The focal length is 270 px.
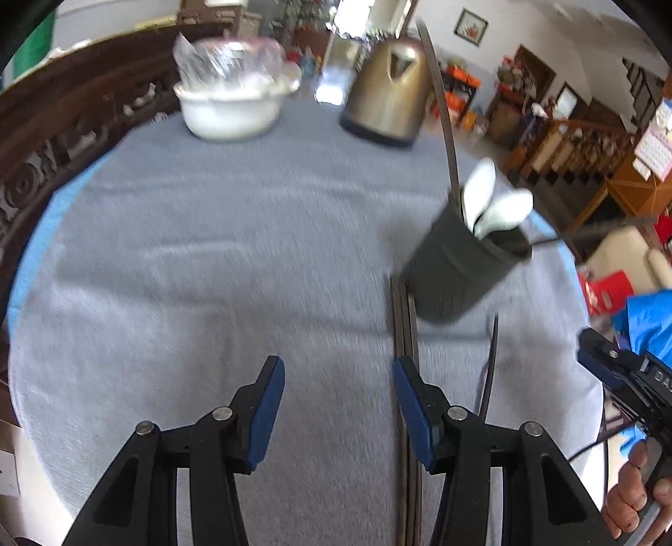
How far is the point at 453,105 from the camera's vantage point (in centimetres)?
301.1

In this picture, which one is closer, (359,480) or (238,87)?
(359,480)

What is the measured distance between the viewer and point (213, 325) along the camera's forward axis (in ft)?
0.593

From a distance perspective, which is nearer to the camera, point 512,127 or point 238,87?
point 238,87

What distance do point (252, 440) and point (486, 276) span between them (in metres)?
0.182

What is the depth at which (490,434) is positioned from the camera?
6.3 centimetres

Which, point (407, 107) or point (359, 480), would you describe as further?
point (407, 107)

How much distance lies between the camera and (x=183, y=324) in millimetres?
174

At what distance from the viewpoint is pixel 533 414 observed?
19.3 cm

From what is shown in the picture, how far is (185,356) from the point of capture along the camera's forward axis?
0.160 metres

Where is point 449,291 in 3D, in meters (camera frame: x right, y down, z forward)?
(0.090, 0.014, 0.200)

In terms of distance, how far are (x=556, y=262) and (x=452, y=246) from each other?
0.340 metres

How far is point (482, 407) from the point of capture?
0.614ft

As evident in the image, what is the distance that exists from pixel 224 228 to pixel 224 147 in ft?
0.558

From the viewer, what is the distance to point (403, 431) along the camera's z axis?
6.47 inches

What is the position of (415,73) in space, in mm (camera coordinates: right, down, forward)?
(128, -333, 341)

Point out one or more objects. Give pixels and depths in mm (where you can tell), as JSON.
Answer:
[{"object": "grey cloth", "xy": [206, 256], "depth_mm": 215}, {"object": "long chopstick", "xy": [443, 111]}, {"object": "bronze kettle", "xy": [388, 93], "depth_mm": 368}, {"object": "white bowl", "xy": [232, 111], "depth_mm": 292}, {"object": "dark utensil cup", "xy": [461, 273], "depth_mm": 184}]

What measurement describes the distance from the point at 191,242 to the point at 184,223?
0.028 metres
